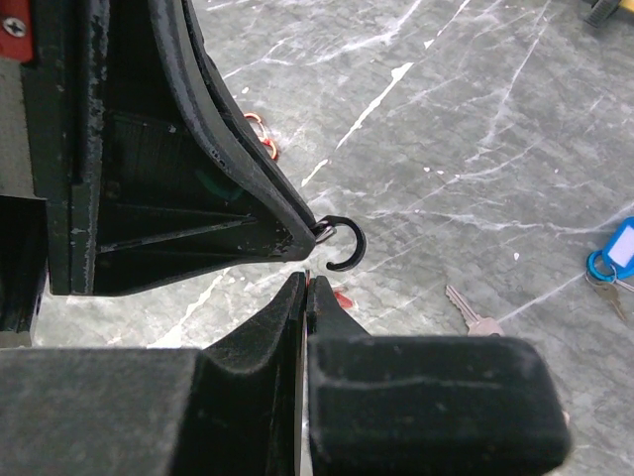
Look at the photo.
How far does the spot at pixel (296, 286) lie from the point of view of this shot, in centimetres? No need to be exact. 14 cm.
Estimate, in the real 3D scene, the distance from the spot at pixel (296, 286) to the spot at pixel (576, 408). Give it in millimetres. 233 mm.
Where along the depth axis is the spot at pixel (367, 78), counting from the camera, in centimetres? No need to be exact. 33 cm.
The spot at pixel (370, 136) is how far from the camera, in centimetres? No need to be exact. 32 cm.
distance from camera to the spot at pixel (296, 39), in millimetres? 352 mm.
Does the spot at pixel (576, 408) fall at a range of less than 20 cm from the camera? Nope.
